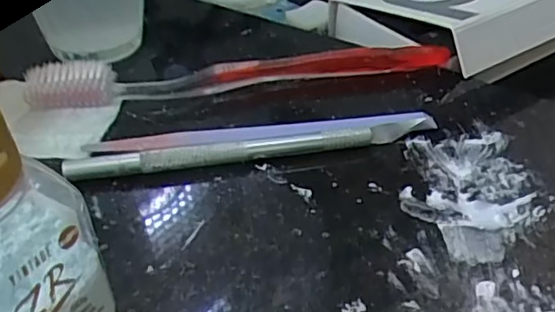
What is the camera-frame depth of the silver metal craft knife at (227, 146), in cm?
22.7
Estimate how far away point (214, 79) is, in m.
0.253
